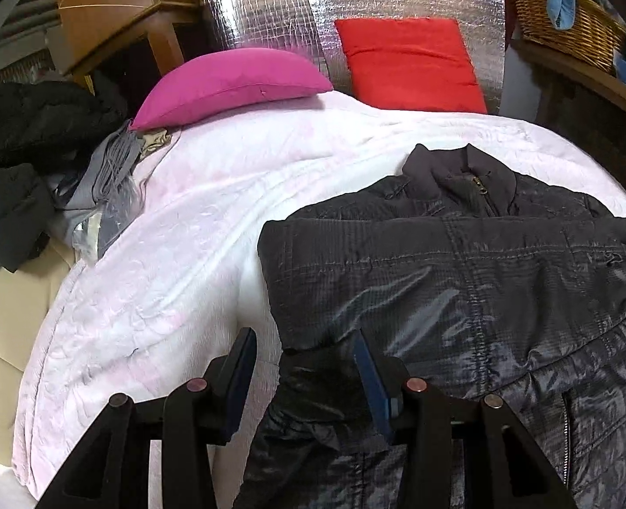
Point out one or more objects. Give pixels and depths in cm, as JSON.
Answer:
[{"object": "magenta pillow", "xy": [230, 86], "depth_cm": 39.3}, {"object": "red cushion", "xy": [410, 64], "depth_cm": 56.5}, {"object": "pale pink-white embossed bedspread", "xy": [182, 235], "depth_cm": 35.0}, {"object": "dark grey quilted jacket", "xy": [458, 270], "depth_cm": 16.8}]

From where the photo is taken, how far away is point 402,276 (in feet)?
0.568

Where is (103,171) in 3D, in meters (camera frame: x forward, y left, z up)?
(0.372, 0.385, 0.159)

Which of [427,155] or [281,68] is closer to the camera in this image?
[427,155]

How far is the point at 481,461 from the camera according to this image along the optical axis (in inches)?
1.78

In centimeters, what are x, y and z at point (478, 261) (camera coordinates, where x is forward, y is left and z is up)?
(17.1, -12.1, -0.4)

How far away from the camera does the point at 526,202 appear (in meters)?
0.246

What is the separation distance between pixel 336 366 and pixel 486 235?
160 millimetres

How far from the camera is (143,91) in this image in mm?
569

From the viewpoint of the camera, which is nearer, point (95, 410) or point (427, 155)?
point (95, 410)

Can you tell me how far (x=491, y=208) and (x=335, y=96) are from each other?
39.9 cm

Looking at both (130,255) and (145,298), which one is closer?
(145,298)

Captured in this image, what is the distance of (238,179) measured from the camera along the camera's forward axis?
0.453m

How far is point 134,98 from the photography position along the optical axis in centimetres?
52.3

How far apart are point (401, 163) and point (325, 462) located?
38.3cm

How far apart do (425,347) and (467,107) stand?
712mm

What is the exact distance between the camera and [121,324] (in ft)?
0.839

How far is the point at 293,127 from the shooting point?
0.441 m
